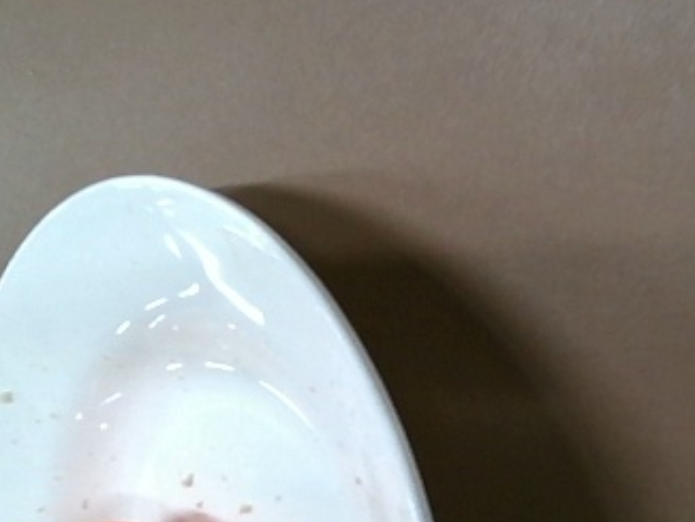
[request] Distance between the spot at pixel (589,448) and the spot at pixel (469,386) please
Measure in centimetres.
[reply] 3.0
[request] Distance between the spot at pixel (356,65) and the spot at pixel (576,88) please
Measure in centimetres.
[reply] 5.3
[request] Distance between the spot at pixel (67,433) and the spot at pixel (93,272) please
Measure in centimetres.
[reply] 5.8
